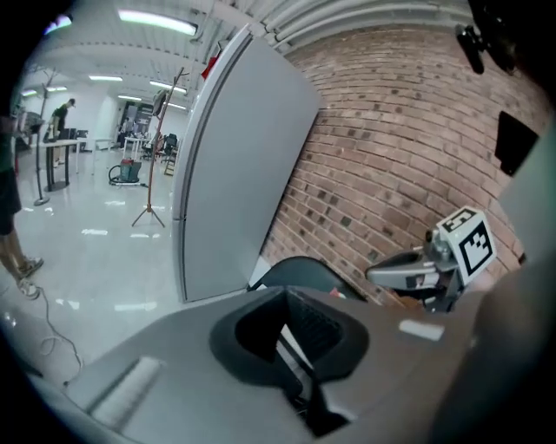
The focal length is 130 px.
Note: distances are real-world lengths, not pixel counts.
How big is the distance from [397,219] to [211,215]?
77.6cm

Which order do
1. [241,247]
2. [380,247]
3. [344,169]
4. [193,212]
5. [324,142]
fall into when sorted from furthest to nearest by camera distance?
[241,247]
[324,142]
[344,169]
[193,212]
[380,247]

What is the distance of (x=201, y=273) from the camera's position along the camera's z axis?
682mm

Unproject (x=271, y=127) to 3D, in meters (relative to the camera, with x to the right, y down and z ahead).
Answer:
(-0.042, -0.427, 0.510)

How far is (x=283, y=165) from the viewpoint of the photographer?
2.172 ft

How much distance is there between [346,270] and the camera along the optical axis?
53.9 centimetres

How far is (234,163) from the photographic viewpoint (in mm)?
508

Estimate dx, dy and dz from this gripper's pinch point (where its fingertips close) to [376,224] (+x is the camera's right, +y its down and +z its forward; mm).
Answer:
(376, -45, 350)

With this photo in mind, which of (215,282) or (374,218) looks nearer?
(374,218)

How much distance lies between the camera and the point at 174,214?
447mm

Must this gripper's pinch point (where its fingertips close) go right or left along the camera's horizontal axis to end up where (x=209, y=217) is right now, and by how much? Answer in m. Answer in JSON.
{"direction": "left", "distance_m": 0.334}

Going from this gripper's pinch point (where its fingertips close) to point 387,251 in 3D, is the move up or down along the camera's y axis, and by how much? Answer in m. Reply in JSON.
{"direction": "down", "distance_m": 0.060}

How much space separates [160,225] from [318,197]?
1.72 m

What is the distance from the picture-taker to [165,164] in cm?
319.7

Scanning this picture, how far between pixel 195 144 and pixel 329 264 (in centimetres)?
76.1

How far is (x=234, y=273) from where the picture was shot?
867 mm

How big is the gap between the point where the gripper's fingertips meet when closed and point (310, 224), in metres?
0.60

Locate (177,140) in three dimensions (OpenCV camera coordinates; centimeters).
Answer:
(-391.7, -313.2, 373.5)

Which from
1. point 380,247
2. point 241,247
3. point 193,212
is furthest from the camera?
point 241,247

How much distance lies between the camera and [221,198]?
0.55 meters

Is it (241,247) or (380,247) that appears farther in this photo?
(241,247)

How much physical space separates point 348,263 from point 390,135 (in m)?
0.59

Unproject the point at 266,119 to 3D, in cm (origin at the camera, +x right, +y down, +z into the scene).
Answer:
(-6.3, -44.5, 47.8)

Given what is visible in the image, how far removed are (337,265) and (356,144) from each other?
22.84 inches

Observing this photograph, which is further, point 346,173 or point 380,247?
point 346,173

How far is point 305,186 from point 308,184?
2.4 centimetres

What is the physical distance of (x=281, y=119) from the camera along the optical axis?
20.31 inches
